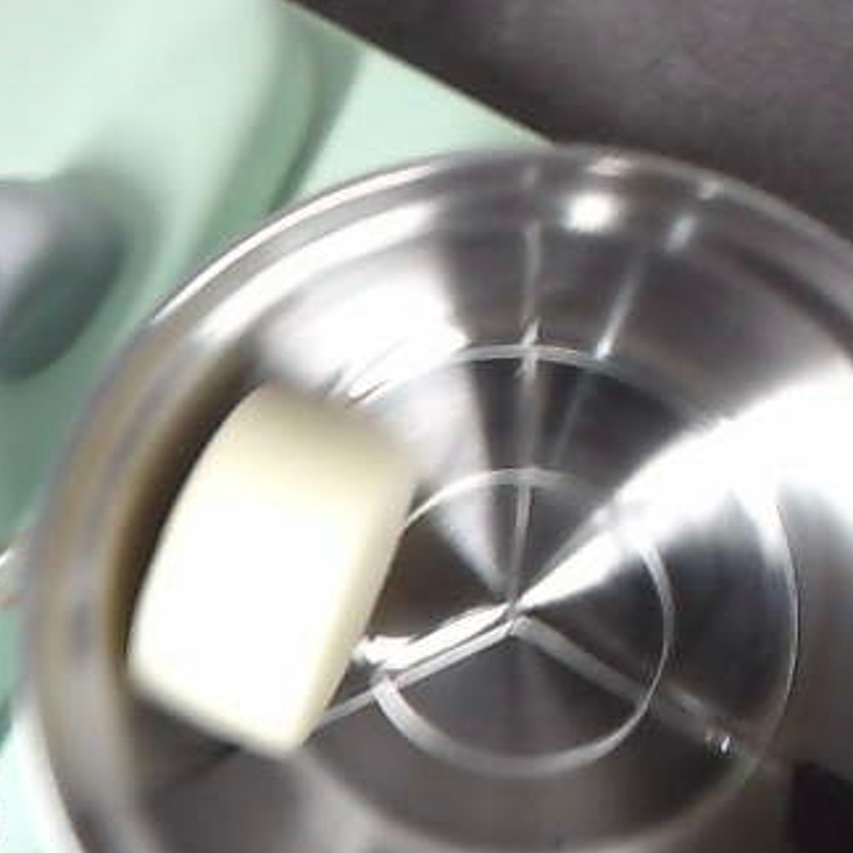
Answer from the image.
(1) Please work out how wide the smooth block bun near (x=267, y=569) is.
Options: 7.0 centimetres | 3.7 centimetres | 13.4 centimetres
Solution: 3.7 centimetres
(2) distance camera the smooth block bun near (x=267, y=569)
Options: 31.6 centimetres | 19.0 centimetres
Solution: 19.0 centimetres
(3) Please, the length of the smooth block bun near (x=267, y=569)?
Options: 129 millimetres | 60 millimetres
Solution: 60 millimetres
